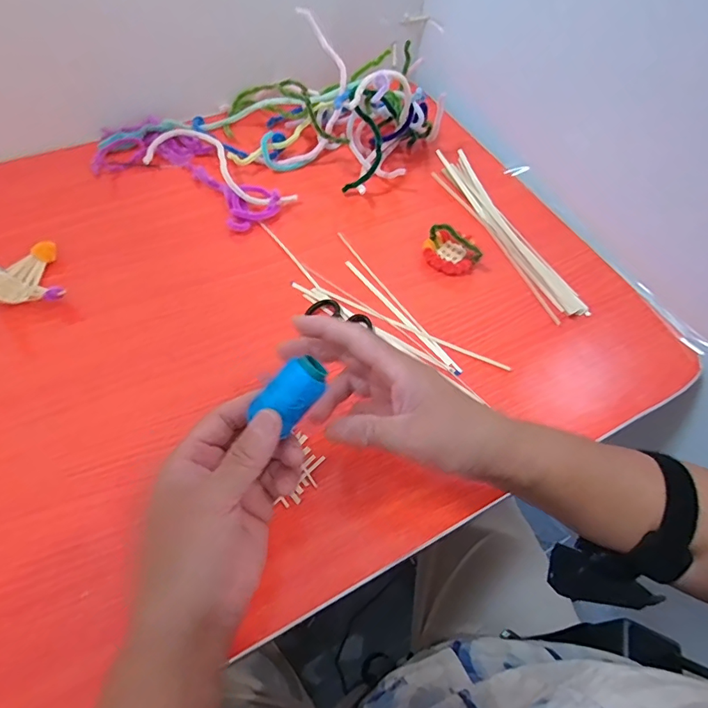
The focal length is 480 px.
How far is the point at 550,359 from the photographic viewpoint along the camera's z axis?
1.493 feet

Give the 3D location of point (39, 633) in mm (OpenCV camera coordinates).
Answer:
(-208, 185, 321)

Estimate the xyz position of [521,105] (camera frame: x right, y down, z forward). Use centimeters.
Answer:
(22.9, -33.9, 65.2)

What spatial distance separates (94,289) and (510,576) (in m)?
0.54

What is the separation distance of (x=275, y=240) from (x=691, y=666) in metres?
0.52

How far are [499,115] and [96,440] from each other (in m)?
0.67

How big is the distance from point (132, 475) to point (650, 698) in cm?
35.4

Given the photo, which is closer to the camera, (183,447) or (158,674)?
(158,674)

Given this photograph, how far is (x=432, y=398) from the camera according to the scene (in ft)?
0.99

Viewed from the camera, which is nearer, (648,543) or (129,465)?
(648,543)

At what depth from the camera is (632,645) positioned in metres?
0.37

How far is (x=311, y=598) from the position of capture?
0.34 m

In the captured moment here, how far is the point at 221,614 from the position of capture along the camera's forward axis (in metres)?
0.25

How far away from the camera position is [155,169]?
0.58 m

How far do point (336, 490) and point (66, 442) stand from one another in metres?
0.22

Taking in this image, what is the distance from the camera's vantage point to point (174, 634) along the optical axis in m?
0.24

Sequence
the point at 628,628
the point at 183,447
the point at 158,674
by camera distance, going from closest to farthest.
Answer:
the point at 158,674 < the point at 183,447 < the point at 628,628

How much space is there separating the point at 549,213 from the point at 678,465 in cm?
35.6

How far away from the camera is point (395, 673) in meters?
0.35

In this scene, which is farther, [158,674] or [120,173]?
[120,173]

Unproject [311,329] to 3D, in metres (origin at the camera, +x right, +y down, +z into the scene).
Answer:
(-0.028, -0.016, 0.318)

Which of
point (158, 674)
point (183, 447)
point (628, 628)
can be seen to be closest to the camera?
point (158, 674)

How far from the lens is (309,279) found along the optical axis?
0.50 meters
